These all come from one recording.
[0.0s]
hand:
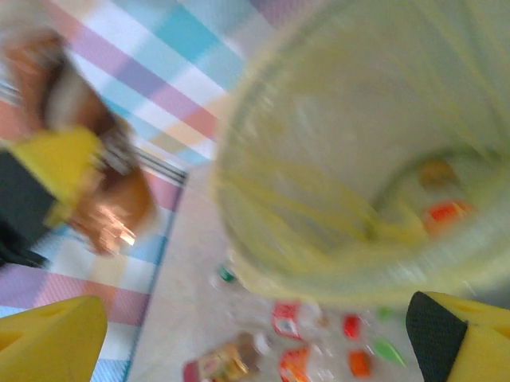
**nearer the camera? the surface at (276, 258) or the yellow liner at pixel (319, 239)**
The surface at (276, 258).

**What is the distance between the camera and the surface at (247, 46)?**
53.0 centimeters.

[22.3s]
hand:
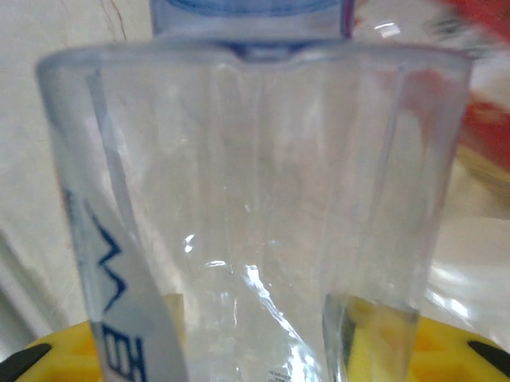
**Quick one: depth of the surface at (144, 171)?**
13.3 centimeters.

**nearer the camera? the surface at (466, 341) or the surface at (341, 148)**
The surface at (466, 341).

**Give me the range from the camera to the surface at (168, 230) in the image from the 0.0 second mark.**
99.0 centimeters.

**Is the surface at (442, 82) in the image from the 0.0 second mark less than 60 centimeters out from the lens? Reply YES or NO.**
YES.

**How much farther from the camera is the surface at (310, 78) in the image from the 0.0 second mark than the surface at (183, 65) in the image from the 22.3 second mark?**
21.2 centimeters.

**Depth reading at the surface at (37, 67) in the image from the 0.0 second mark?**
16.8 centimeters.

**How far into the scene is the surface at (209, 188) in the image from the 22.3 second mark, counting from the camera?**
13.5 centimeters.

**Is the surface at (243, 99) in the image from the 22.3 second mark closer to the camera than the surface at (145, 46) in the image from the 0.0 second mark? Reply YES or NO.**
YES.

